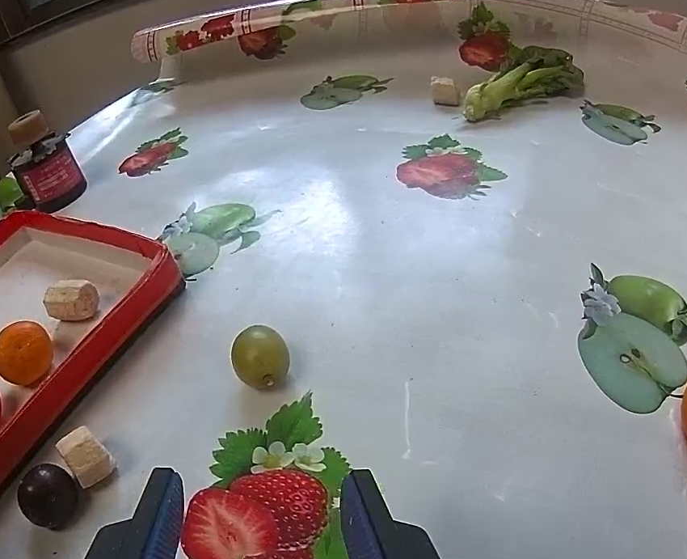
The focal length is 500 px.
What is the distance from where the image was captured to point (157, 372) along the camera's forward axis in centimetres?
23.2

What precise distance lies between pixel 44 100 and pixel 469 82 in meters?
1.96

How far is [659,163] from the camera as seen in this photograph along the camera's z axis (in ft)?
1.08

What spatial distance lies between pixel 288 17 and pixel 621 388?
0.47m

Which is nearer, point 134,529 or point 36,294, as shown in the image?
point 134,529

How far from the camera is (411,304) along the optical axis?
245 mm

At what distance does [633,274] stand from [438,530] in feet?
0.58

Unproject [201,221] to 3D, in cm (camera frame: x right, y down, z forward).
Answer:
(-9.6, -4.1, 33.0)

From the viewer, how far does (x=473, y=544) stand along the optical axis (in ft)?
0.51

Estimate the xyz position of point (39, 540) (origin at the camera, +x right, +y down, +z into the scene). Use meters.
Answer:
(-0.130, 0.112, 0.164)

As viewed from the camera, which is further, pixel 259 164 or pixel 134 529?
pixel 259 164

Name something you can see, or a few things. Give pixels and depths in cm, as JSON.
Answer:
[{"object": "small chunk", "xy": [443, 90], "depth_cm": 41.5}, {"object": "leafy vegetable", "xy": [524, 80], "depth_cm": 40.4}, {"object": "green fruit", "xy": [260, 355], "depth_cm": 20.7}, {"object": "red-rimmed tray", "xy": [156, 266], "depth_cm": 24.8}, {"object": "dark plum", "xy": [47, 496], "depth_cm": 16.2}]

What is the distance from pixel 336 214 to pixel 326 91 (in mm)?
231

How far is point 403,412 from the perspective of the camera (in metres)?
0.20

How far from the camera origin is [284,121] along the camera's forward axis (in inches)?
17.24

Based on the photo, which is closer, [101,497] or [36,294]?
[101,497]

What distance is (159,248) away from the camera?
10.29 inches

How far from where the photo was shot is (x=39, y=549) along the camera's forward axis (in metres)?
0.16
